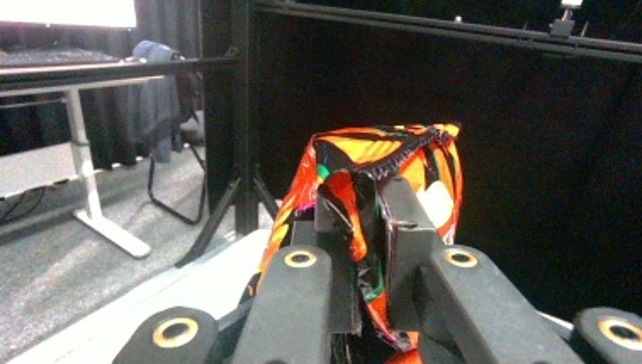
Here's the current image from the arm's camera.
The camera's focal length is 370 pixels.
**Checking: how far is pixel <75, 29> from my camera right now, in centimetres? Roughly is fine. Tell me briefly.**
From the lens, pixel <75, 29> is about 164 cm away.

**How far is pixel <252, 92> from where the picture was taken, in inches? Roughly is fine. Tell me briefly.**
Pixel <252, 92> sits 55 in from the camera.

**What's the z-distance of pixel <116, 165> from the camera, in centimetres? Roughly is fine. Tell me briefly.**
From where the picture was taken, pixel <116, 165> is about 224 cm away.

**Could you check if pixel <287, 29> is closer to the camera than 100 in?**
Yep.

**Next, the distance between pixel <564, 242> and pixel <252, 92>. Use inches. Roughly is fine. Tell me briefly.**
Pixel <252, 92> lies at a distance from pixel <564, 242> of about 46 in.

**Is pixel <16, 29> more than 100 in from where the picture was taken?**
Nope.

